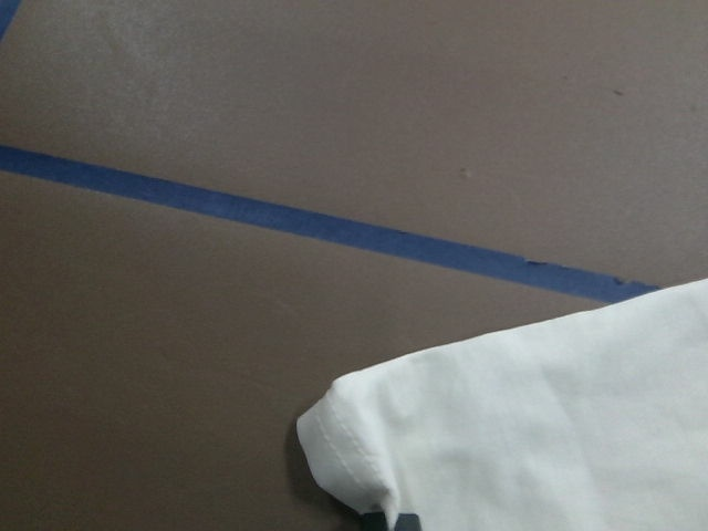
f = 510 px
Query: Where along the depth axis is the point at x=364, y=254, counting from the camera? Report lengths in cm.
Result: I'd estimate 18.4 cm.
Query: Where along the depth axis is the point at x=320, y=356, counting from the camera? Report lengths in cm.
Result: I'd estimate 17.3 cm.
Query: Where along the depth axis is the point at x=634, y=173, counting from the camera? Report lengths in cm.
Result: I'd estimate 19.2 cm.
